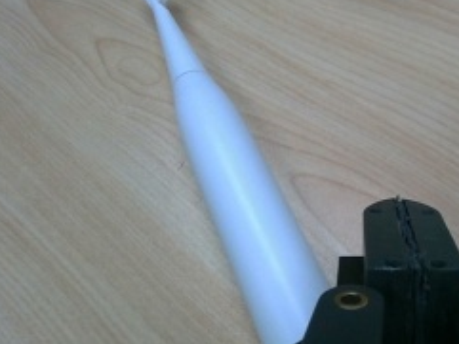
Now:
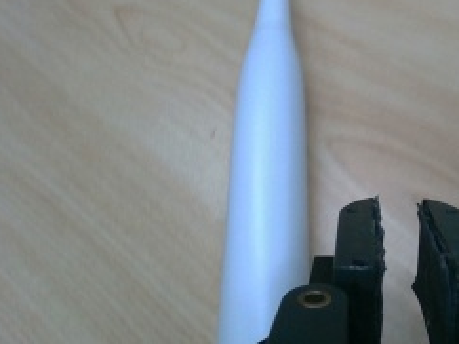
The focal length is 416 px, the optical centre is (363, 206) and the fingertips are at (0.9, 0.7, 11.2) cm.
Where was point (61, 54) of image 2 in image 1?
[39, 81]
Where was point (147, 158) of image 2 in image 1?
[114, 186]
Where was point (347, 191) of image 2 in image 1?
[308, 226]
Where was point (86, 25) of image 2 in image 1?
[66, 55]
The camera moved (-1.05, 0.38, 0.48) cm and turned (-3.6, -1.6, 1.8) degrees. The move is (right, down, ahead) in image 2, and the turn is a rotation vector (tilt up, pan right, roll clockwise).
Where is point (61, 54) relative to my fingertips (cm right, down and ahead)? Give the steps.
Match in image 1: (39, 81)
Lens distortion: small, but the parallax is too slight for a reliable depth
Depth by eye ~ 18.2 cm
Right of the camera ~ -13.3 cm
Down from the camera ~ -6.8 cm
From the fingertips = (right, down, depth) - fingertips = (-13.3, -6.8, 18.2) - (0.9, 0.7, 11.2) = (-14.2, -7.5, 7.0) cm
Between the fingers? no
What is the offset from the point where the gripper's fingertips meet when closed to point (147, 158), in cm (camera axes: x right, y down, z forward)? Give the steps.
Match in image 1: (114, 186)
Lens distortion: small, but the parallax is too slight for a reliable depth
Depth by eye ~ 15.6 cm
Right of the camera = (x - centre x) * depth / focal length = (147 - 363) * 15.6 / 416 = -8.1 cm
Down from the camera = (y - centre y) * depth / focal length = (158 - 206) * 15.6 / 416 = -1.8 cm
From the fingertips = (right, down, depth) - fingertips = (-8.1, -1.8, 15.6) - (0.9, 0.7, 11.2) = (-9.0, -2.5, 4.4) cm
Between the fingers? no
